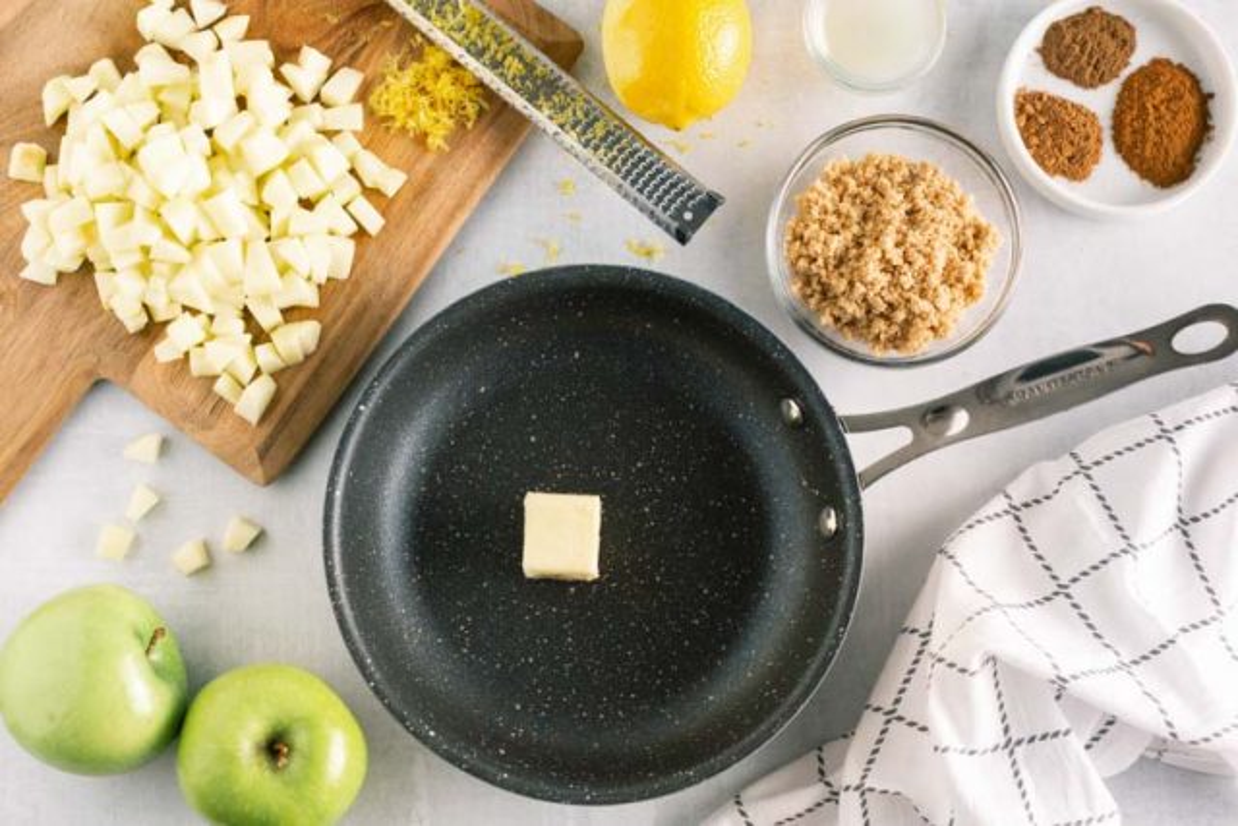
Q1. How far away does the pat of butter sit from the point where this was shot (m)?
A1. 0.904 m

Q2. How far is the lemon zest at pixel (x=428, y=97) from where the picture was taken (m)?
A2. 0.934 m

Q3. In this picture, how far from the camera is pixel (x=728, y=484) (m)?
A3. 0.947 m

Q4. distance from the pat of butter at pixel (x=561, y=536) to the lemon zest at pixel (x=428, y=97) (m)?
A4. 0.206 m

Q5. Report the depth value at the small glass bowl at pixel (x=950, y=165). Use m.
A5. 0.975 m

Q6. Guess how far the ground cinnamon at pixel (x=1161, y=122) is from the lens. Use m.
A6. 0.958 m

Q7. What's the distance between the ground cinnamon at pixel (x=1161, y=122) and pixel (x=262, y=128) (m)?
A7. 0.408 m

